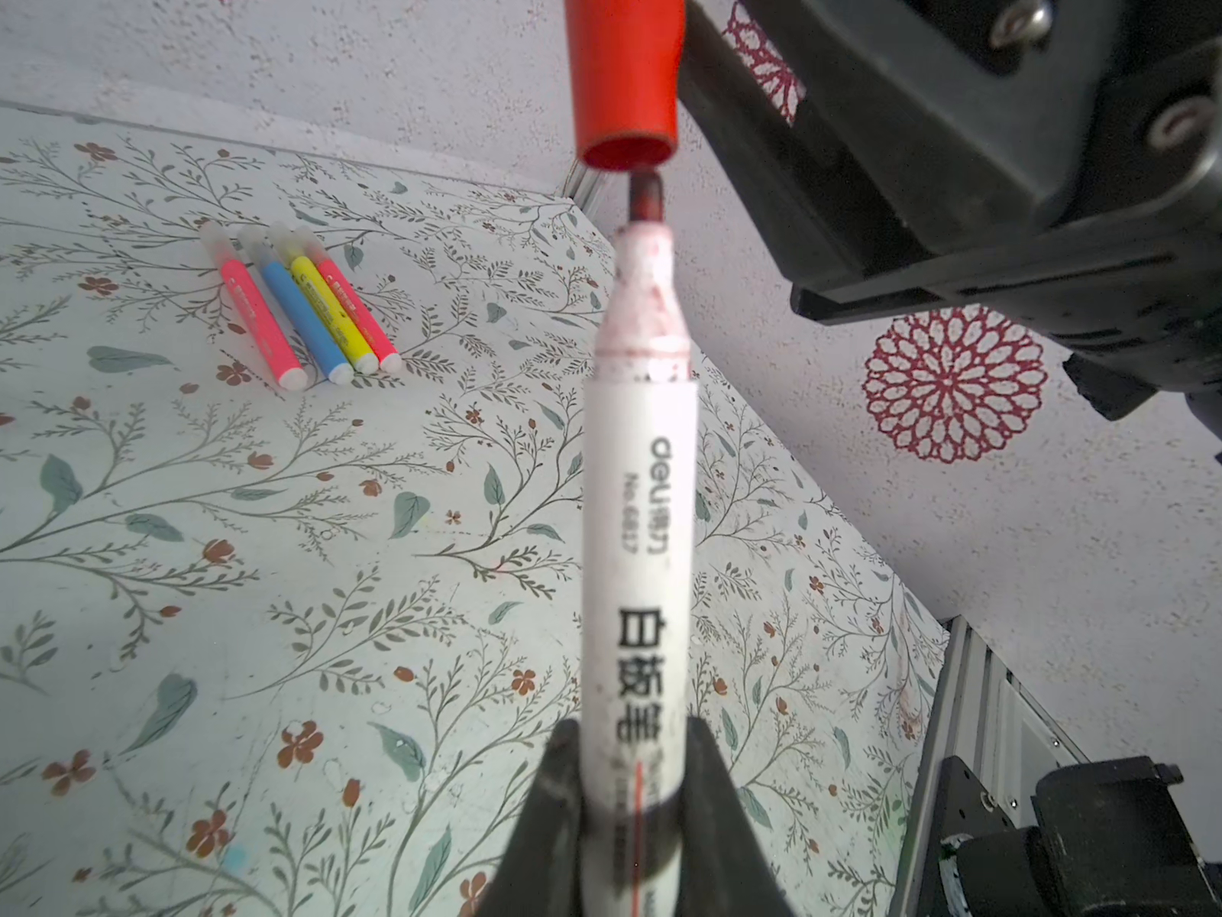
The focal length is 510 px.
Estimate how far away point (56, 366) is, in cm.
25.3
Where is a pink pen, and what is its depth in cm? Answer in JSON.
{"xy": [253, 310], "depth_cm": 31.8}
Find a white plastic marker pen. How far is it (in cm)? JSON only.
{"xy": [640, 390], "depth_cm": 6.3}
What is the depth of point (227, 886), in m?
0.18
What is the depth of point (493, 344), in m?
0.44
